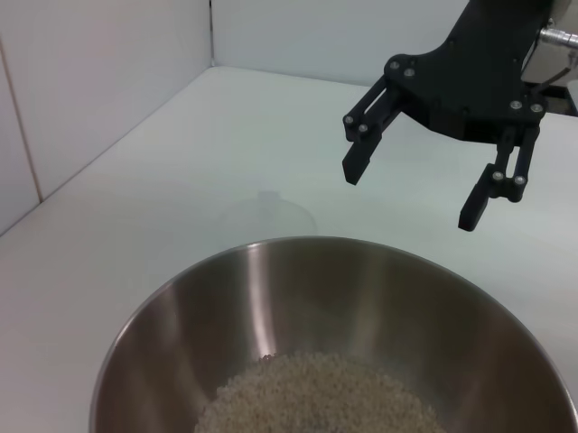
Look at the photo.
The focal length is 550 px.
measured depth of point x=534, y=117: 287 mm
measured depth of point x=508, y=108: 291 mm
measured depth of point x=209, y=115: 689 mm
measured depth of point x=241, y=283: 360 mm
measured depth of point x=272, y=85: 771 mm
